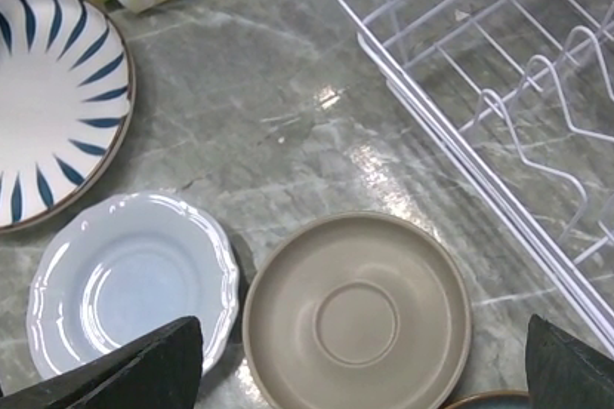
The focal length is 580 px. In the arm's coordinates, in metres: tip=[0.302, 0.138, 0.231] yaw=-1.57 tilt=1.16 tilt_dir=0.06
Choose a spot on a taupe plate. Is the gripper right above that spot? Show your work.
Taupe plate: pixel (358, 319)
Going straight down, the gripper lands at: (420, 387)
Offset right in the picture ~ -0.039 m
Offset up in the picture ~ 0.043 m
Picture right, in the arm's axes = (cos(yaw), sin(yaw)) = (cos(-1.57), sin(-1.57)) = (0.001, -1.000)
Picture up, in the arm's axes = (-sin(yaw), cos(yaw)) = (1.000, 0.001)
Move = offset right * picture right + offset up * picture up = -0.039 * (0.001, -1.000) + 0.043 * (1.000, 0.001) = (0.043, 0.039) m
New position = tip + move = (0.302, 0.138) + (0.043, 0.039) = (0.345, 0.177) m
Length of the move = sqrt(0.043**2 + 0.039**2) = 0.058 m
Lined up (within 0.02 m)? 0.058 >= 0.02, so no
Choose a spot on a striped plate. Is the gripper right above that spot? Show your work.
Striped plate: pixel (17, 101)
Going straight down, the gripper lands at: (420, 387)
Offset right in the picture ~ -0.312 m
Offset up in the picture ~ 0.217 m
Picture right, in the arm's axes = (cos(yaw), sin(yaw)) = (cos(-1.57), sin(-1.57)) = (0.001, -1.000)
Picture up, in the arm's axes = (-sin(yaw), cos(yaw)) = (1.000, 0.001)
Move = offset right * picture right + offset up * picture up = -0.312 * (0.001, -1.000) + 0.217 * (1.000, 0.001) = (0.217, 0.312) m
New position = tip + move = (0.302, 0.138) + (0.217, 0.312) = (0.519, 0.450) m
Length of the move = sqrt(0.217**2 + 0.312**2) = 0.380 m
Lined up (within 0.02 m)? 0.380 >= 0.02, so no
